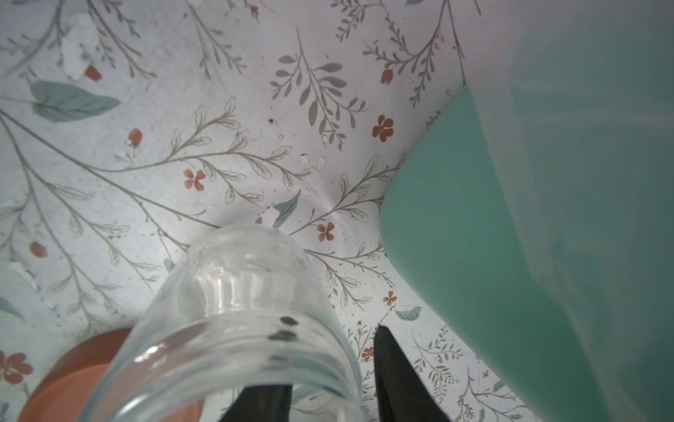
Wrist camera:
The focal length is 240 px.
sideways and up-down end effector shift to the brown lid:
Left 14.2 centimetres, then down 4.9 centimetres
